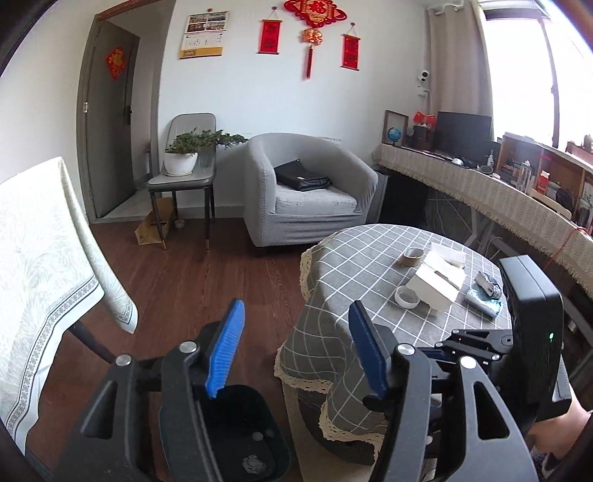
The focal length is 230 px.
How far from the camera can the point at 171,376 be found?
0.213ft

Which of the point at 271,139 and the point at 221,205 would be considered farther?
the point at 221,205

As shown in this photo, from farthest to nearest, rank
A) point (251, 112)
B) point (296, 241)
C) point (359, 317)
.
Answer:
point (251, 112), point (296, 241), point (359, 317)

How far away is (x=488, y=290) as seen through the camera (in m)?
0.279

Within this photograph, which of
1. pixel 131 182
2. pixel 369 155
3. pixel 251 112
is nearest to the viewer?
pixel 251 112

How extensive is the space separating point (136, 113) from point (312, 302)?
280.6 cm

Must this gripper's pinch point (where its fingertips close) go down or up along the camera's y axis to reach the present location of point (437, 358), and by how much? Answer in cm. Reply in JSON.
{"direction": "down", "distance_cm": 6.6}

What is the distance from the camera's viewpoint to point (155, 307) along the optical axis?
864 mm

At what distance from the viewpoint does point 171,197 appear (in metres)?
1.557

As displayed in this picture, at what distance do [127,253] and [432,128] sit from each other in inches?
98.38

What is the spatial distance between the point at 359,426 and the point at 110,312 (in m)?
0.546

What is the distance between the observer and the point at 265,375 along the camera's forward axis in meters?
0.677

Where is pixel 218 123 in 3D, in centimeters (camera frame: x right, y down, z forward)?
(-53.8, -86.1, 137.8)

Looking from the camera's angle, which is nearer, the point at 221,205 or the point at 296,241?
the point at 296,241

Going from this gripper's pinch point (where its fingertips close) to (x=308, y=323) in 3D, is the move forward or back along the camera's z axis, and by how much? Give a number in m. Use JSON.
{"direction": "forward", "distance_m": 0.173}

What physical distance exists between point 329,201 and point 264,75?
1.039m

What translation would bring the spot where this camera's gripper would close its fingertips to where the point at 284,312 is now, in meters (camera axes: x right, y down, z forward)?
(-0.043, 0.251, 0.819)

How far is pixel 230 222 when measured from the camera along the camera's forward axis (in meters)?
1.670

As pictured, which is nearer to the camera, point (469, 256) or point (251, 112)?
point (469, 256)

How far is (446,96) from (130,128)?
318.2 cm

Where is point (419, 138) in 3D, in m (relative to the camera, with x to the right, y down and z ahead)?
(1.035, -0.887, 1.541)

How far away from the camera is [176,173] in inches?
46.69

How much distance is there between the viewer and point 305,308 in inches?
12.93

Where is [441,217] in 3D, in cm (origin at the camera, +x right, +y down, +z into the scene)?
(118.1, -22.6, 155.3)

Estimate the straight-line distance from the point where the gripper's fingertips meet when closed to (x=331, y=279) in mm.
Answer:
207

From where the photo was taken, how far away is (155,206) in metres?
1.160

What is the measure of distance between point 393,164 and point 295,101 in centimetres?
84.9
